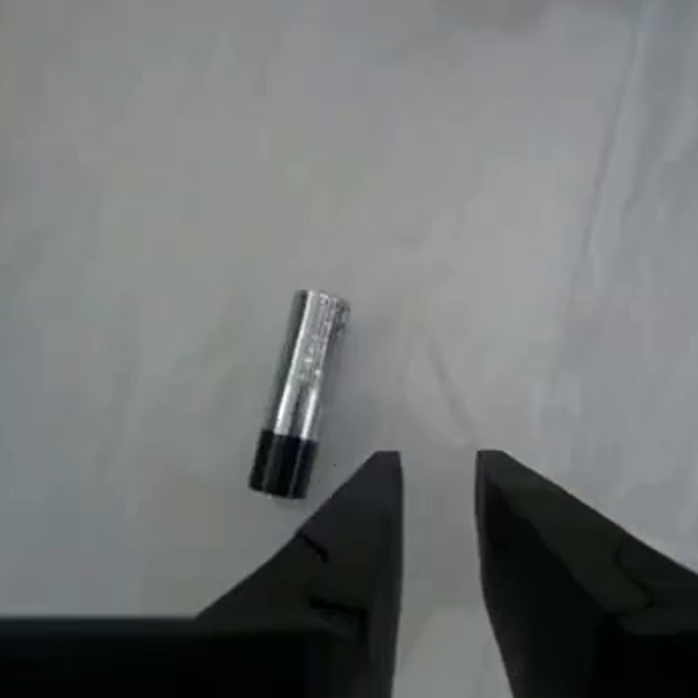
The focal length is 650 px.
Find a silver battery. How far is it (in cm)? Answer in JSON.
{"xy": [298, 393], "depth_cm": 15.1}
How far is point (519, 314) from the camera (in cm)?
16.5
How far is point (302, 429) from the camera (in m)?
0.15
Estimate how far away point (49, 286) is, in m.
0.16
